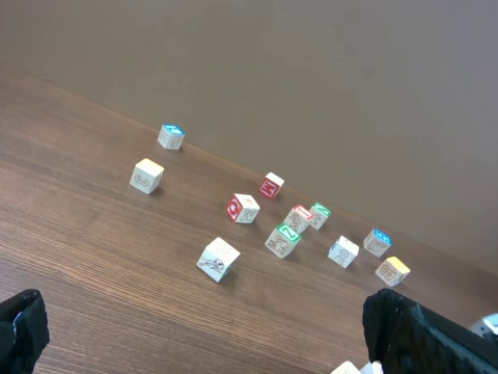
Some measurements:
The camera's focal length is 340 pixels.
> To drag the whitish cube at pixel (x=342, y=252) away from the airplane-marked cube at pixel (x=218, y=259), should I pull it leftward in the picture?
no
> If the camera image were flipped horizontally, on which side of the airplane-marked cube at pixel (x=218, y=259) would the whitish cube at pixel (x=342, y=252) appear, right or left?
left
